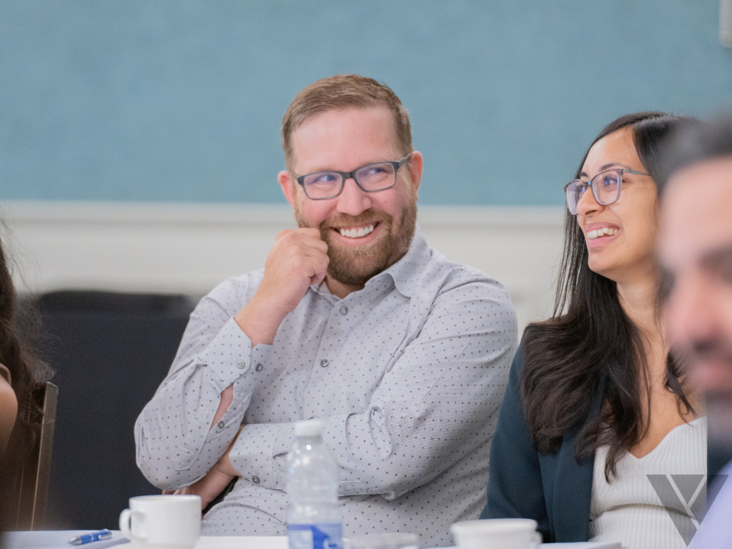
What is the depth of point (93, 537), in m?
2.934
